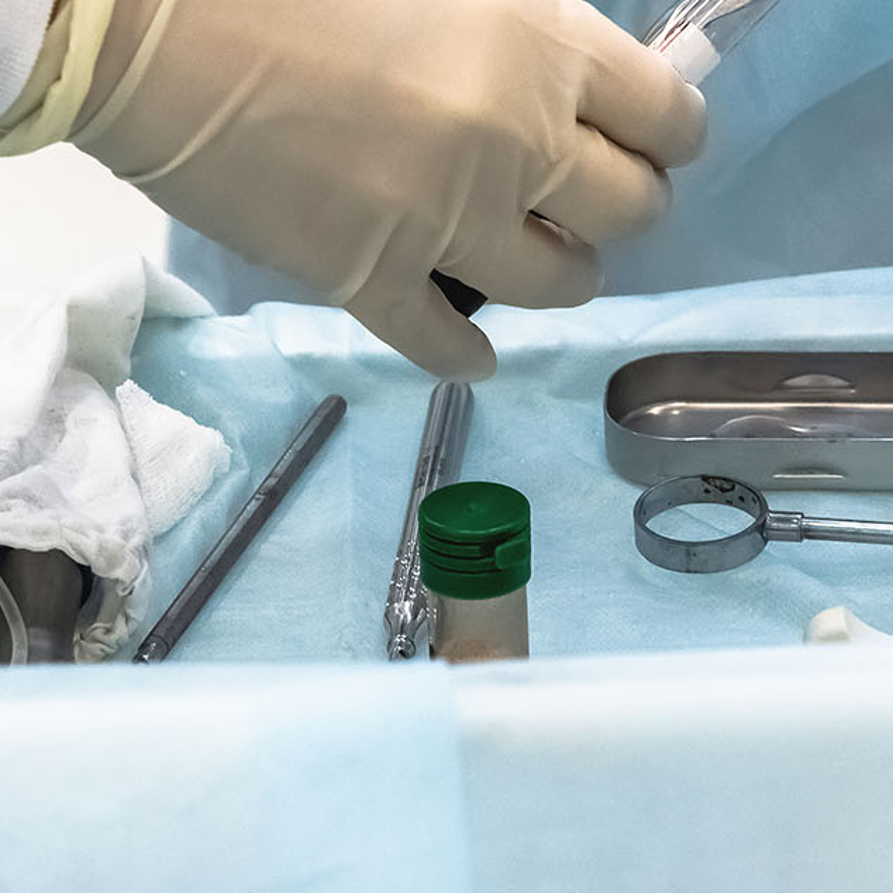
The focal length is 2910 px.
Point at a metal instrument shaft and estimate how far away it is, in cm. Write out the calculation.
Pixel: (241, 530)
Opposite edges: (144, 661), (340, 399)
Size in pixels = sqrt((340 - 144)^2 + (661 - 399)^2) = 327 px
Real size: about 7.2 cm
Depth = focal length * real size / size in pixels = 2910 * 7.2 / 327 = 64.1 cm
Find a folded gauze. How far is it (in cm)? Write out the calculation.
Pixel: (59, 450)
Opposite edges: (16, 658), (96, 268)
Size in pixels = sqrt((96 - 16)^2 + (658 - 268)^2) = 398 px
Real size: about 8.7 cm
Depth = focal length * real size / size in pixels = 2910 * 8.7 / 398 = 63.6 cm
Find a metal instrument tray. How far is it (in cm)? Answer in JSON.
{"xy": [813, 420], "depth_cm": 70.3}
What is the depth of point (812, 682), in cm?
46.0
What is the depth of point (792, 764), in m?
0.461
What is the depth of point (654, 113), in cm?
62.8
